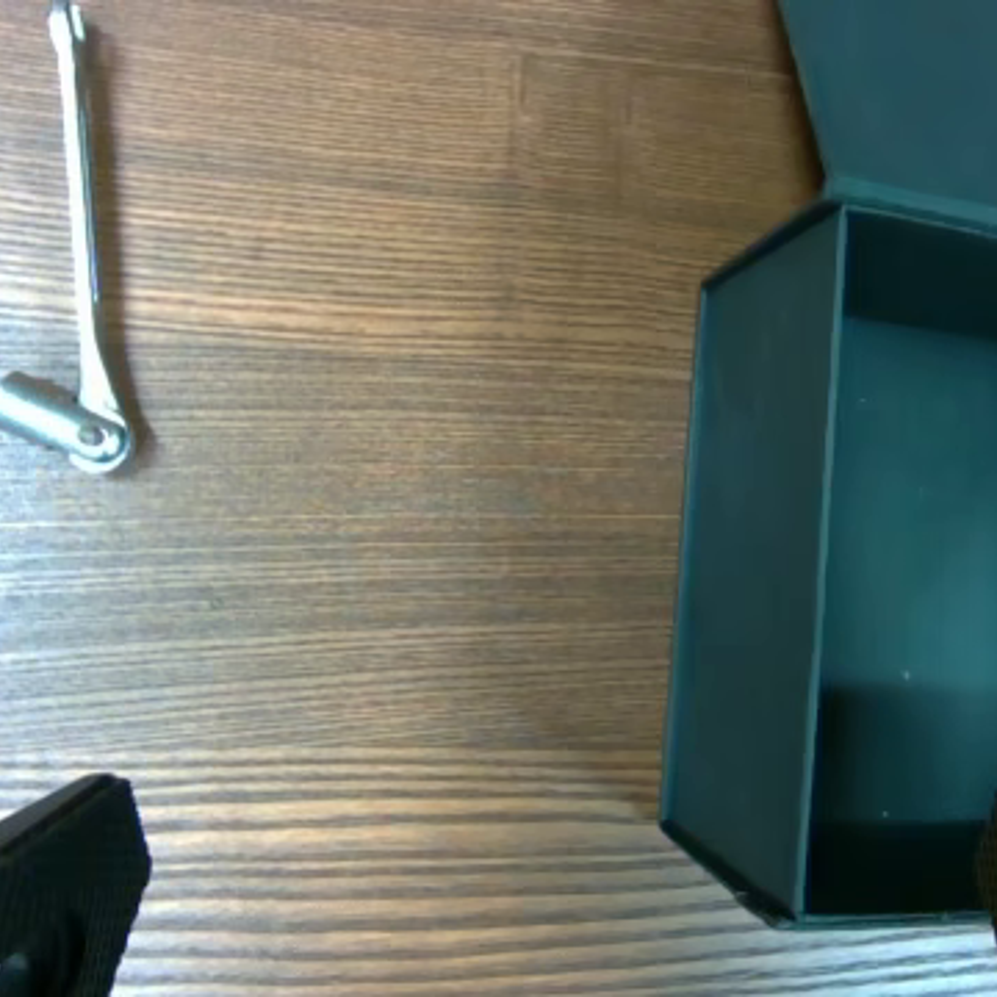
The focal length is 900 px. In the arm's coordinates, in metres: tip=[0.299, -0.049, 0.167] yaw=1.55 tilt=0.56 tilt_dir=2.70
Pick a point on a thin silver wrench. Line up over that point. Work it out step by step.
Thin silver wrench: pixel (78, 425)
Going straight down, the gripper lands at: (417, 640)
Offset right in the picture ≈ -0.092 m
Offset up in the picture ≈ 0.060 m
Picture right, in the arm's axes = (cos(yaw), sin(yaw)) = (cos(1.55), sin(1.55)) = (0.021, 1.000)
Picture up, in the arm's axes = (-sin(yaw), cos(yaw)) = (-1.000, 0.021)
Move = offset right × picture right + offset up × picture up = -0.092 × (0.021, 1.000) + 0.060 × (-1.000, 0.021) = (-0.062, -0.091) m
Target = tip + move = (0.299, -0.049) + (-0.062, -0.091) = (0.237, -0.140) m
Distance to move = √((-0.062)² + (-0.091)²) = 0.110 m
Already lined up (within 0.02 m)? 0.110 ≥ 0.02, so no
